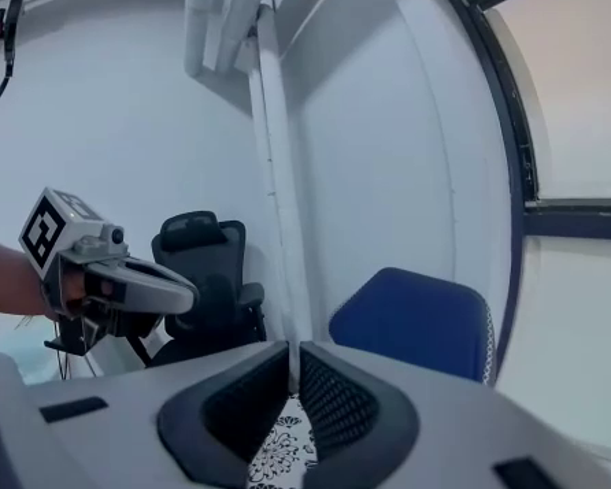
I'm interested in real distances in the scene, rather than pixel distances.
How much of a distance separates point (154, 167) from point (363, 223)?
1.173 m

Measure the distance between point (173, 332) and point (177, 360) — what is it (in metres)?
0.244

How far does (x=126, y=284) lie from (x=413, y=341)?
0.470 metres

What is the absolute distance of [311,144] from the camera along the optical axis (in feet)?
3.165

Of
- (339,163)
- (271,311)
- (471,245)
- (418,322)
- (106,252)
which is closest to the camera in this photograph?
(106,252)

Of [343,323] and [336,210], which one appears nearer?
[343,323]

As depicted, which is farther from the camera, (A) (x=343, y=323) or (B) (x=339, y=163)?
(B) (x=339, y=163)

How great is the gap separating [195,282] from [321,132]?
967mm

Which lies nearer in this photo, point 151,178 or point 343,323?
point 343,323

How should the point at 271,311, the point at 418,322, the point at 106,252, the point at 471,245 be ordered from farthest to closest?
1. the point at 271,311
2. the point at 471,245
3. the point at 418,322
4. the point at 106,252

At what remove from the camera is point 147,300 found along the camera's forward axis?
0.500 feet

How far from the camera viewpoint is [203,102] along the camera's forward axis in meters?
1.070

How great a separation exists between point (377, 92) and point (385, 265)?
579mm

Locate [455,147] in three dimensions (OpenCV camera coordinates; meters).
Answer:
(0.360, -0.229, 0.412)

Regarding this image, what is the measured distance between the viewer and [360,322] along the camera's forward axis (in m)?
0.520

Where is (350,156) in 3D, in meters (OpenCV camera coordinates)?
(0.174, -0.336, 0.756)

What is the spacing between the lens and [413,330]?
38.3cm

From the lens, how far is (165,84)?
93.6 centimetres

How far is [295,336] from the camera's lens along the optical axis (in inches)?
37.82

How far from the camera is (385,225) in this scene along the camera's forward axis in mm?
675

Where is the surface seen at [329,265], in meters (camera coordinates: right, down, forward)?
(0.120, 0.103, 1.029)

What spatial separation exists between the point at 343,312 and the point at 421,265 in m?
0.271

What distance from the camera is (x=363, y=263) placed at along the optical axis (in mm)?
806
